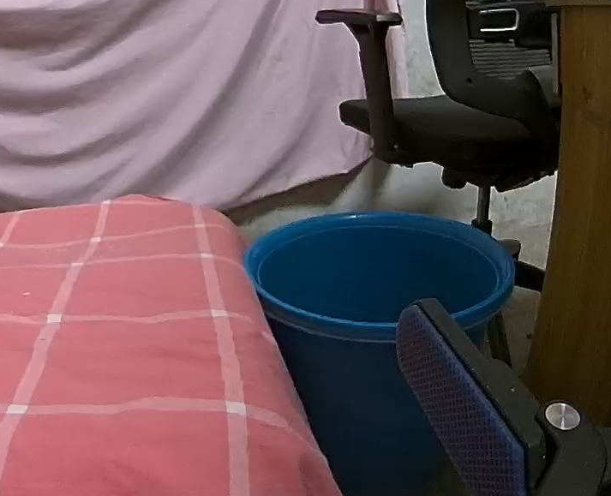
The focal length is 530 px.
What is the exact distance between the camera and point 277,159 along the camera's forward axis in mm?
1335

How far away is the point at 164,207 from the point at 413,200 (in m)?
1.05

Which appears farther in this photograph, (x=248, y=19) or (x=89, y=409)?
(x=248, y=19)

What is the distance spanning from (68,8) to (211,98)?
415 millimetres

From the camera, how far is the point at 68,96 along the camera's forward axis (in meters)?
1.15

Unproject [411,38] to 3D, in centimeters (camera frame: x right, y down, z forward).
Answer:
(30.9, -54.5, 133.1)

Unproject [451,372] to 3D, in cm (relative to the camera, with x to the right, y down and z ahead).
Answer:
(2.8, 2.3, 9.4)

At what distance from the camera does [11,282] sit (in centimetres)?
35.1

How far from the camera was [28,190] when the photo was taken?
1.18m

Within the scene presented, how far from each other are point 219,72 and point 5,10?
1.815 feet

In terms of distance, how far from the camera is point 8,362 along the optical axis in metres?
0.25

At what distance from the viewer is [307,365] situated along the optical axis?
42.3cm

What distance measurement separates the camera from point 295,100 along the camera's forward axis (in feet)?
4.27

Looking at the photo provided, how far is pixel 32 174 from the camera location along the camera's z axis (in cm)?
116.9

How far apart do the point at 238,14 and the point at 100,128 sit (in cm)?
44.3

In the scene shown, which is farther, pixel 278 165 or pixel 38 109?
pixel 278 165

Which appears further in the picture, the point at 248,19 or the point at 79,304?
the point at 248,19

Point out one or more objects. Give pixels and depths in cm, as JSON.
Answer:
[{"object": "black office chair", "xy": [494, 7], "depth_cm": 72.9}, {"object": "wooden panel", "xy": [605, 195], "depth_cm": 67.7}]
